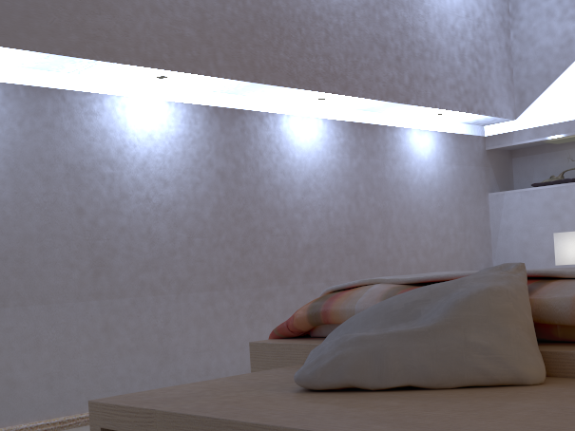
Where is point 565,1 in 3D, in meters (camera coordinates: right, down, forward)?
(1.59, -1.22, 4.95)

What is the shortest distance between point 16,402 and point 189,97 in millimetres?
1497

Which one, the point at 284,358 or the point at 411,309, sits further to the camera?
the point at 284,358

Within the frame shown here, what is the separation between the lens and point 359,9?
4.23 metres

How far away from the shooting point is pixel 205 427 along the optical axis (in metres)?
1.46

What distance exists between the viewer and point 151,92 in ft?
11.8

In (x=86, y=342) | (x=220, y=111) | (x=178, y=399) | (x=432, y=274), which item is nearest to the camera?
(x=178, y=399)

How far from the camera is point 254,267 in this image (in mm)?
3896

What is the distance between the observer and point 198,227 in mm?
3690

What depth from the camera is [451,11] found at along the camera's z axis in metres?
4.79

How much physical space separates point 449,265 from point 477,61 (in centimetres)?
118

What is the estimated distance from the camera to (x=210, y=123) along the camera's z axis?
3.79 metres

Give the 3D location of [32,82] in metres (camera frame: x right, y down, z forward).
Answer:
(-0.96, -0.50, 3.21)

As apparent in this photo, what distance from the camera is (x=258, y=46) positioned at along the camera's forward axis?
3.74 meters

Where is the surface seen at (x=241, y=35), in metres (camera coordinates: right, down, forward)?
(-0.20, -0.77, 3.67)

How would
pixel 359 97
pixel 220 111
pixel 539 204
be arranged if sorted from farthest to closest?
pixel 539 204 > pixel 359 97 > pixel 220 111

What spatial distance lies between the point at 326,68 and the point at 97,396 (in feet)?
6.06

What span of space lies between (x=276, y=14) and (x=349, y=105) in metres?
0.73

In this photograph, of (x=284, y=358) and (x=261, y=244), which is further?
(x=261, y=244)

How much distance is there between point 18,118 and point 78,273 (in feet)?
2.06

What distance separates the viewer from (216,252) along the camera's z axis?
375 cm

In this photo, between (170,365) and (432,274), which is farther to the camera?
(170,365)

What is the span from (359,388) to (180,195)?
2098 mm
